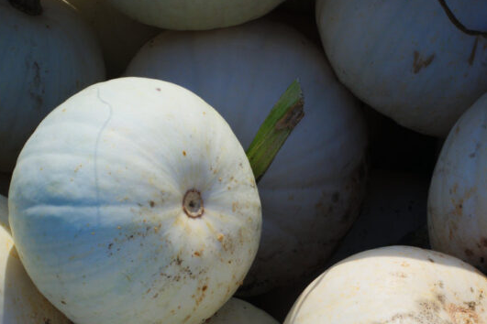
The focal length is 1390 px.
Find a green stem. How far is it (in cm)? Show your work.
Location: (275, 129)
Endpoints: (254, 177), (299, 83)
Apparent size = sqrt((299 - 254)^2 + (177 - 83)^2) = 104 px
Real size ≈ 7.7 cm
Distance from the camera = focal length * real size / apparent size = 1390 * 7.7 / 104 = 102.9 cm
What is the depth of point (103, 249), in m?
0.941
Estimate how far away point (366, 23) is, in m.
1.113
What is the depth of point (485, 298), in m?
1.009
